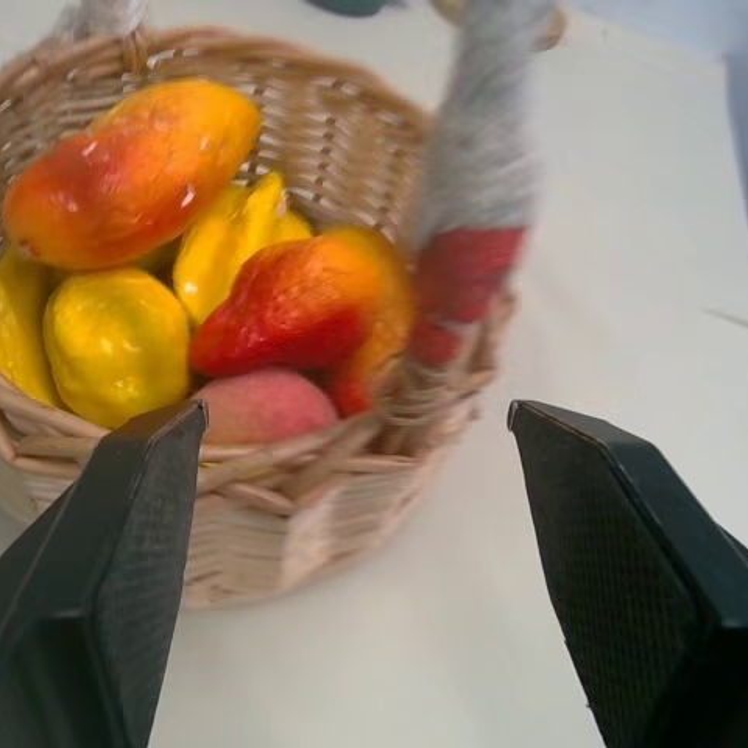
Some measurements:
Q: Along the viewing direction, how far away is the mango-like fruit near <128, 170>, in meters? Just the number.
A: 0.204
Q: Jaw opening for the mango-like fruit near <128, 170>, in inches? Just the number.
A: 2.0
